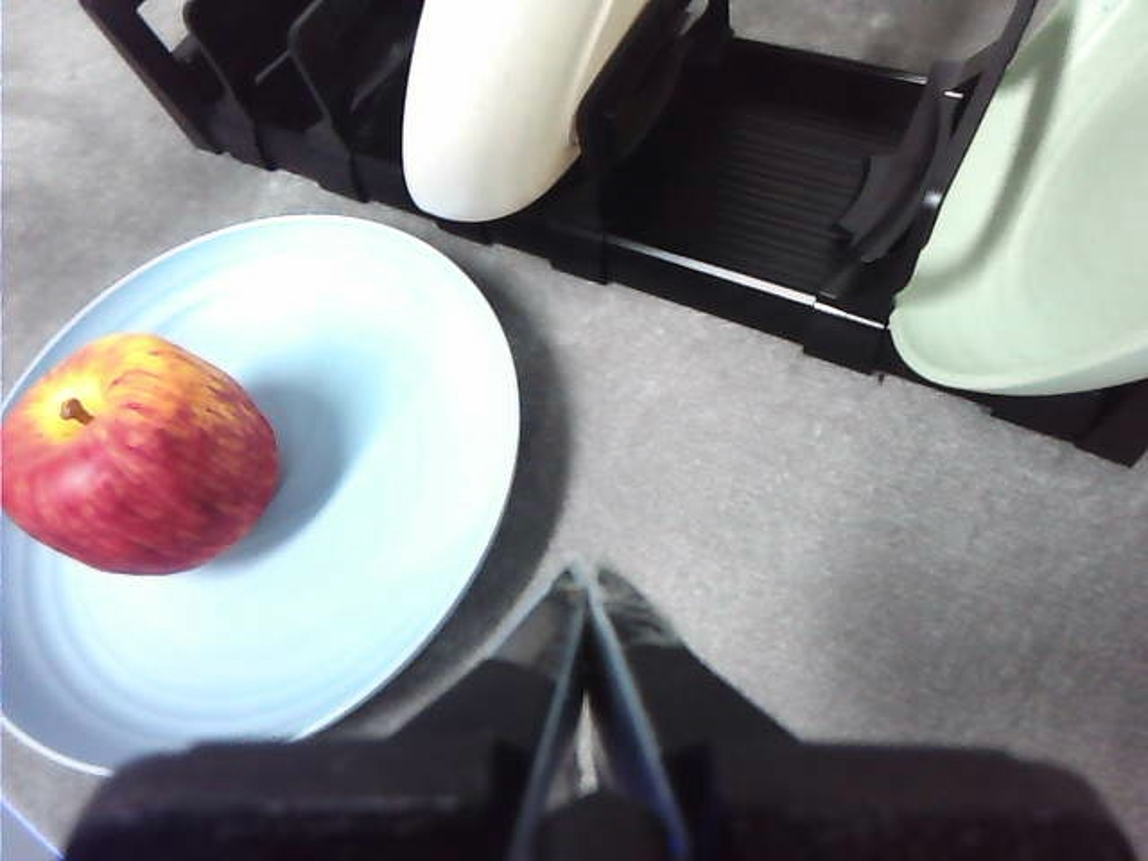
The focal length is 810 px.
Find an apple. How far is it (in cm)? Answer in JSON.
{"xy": [135, 456], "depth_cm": 22.0}
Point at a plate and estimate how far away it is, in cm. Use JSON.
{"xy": [377, 449], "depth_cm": 28.1}
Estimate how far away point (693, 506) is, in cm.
25.7
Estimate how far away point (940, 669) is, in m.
0.223
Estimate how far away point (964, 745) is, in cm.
21.4
